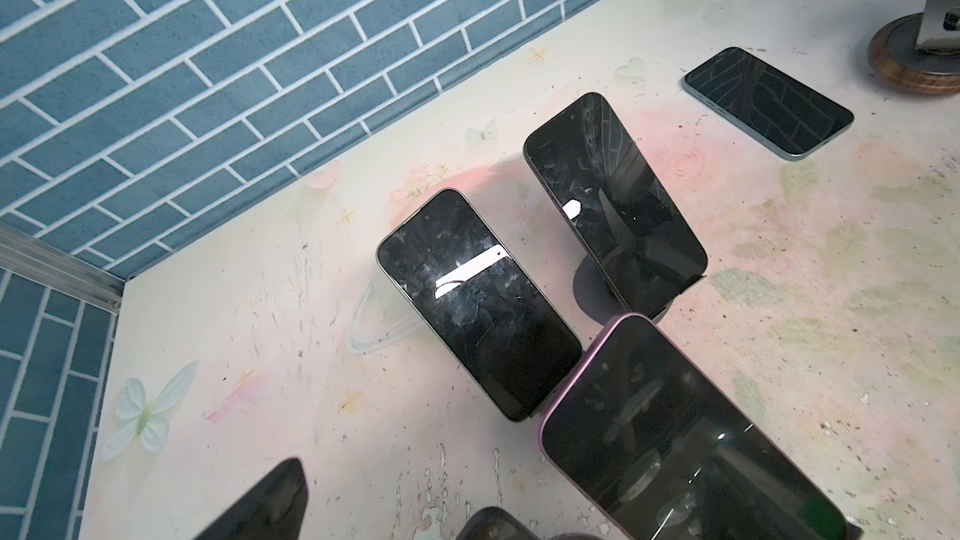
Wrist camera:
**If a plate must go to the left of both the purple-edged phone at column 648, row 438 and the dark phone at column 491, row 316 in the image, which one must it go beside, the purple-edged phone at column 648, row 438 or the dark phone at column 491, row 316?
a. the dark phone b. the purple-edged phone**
a

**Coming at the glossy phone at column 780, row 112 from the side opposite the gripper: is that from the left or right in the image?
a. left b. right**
b

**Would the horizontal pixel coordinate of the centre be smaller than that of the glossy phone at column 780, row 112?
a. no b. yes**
b

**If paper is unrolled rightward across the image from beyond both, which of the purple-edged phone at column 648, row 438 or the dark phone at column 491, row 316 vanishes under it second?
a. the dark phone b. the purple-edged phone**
b

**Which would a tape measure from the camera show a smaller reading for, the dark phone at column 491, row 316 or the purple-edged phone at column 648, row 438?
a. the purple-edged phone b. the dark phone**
a

